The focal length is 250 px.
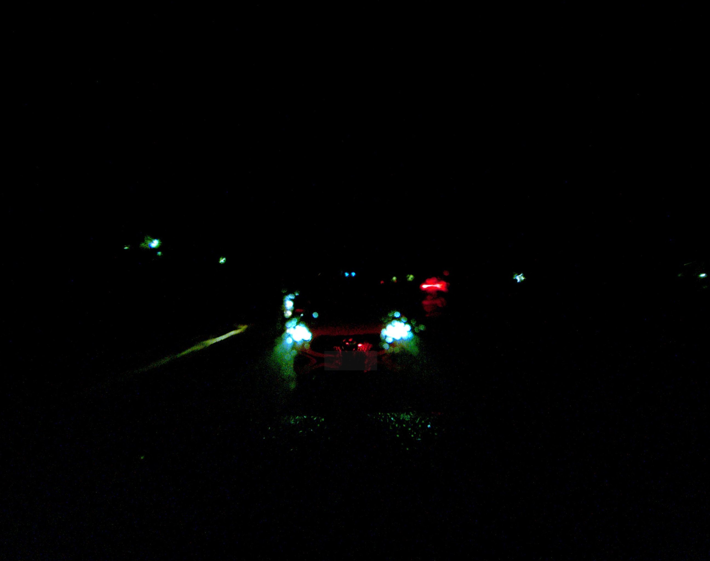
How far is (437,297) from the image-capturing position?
22.1 metres

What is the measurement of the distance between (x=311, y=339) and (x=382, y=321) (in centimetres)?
114

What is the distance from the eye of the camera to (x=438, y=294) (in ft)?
62.2

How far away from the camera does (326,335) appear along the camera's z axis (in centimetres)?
347

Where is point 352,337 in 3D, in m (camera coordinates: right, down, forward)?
(-0.06, 0.73, 3.40)

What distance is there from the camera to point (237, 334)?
26.6 feet

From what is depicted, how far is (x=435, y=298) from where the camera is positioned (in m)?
19.0

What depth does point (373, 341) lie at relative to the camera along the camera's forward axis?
3.32 meters

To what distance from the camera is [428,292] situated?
63.3 feet

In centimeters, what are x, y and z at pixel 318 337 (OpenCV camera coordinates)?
(-51, 75, 343)

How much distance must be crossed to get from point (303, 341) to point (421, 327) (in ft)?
20.1

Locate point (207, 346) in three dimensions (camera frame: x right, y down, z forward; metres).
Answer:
(-3.91, 1.65, 6.53)

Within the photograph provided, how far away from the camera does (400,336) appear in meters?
3.64

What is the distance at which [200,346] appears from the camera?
21.0ft
